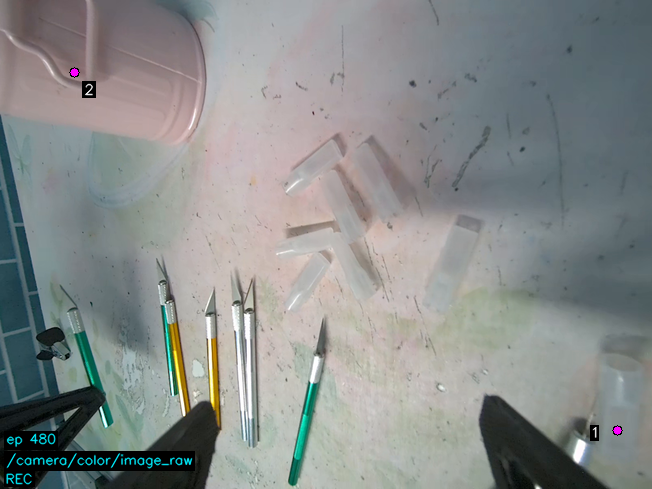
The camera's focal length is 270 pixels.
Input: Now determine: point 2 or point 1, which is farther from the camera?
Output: Comparing point 1 and point 2, the more distant object is point 2.
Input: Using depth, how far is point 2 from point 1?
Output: Point 2 and point 1 are 0.306 m apart.
